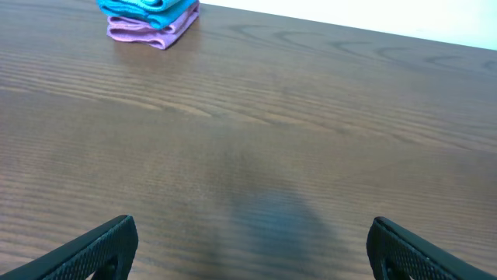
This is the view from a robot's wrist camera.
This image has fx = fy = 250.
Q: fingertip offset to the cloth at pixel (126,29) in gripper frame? 18.9cm to the left / 5.6cm up / 35.0cm forward
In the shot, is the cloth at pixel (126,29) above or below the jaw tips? above
